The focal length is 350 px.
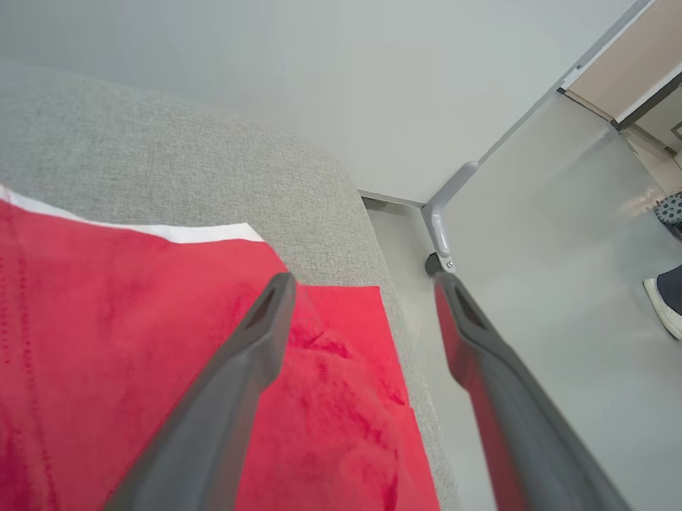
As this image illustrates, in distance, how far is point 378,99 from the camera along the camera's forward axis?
0.622m

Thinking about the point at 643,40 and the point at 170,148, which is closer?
the point at 170,148

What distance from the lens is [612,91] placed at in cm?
258.8

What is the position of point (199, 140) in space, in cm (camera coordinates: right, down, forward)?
(-11.1, -9.1, 27.9)

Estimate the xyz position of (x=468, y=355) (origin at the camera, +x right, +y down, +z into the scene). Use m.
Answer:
(0.030, 0.023, 0.081)

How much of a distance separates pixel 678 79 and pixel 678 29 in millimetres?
387

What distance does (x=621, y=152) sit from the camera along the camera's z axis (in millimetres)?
2611

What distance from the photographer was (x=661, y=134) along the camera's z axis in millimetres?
2843

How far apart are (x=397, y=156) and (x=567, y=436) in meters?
0.739

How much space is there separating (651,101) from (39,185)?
3.716 metres

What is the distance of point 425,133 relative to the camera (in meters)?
0.708

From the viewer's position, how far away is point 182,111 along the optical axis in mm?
290

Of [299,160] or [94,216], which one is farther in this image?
[299,160]

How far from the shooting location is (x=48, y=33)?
0.448 m

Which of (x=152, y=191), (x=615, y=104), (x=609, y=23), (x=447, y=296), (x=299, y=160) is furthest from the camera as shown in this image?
(x=615, y=104)

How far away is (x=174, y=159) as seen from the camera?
0.839 feet

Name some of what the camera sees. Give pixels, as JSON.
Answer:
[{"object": "garment", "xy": [40, 355]}]

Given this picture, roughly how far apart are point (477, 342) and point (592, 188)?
2300 millimetres
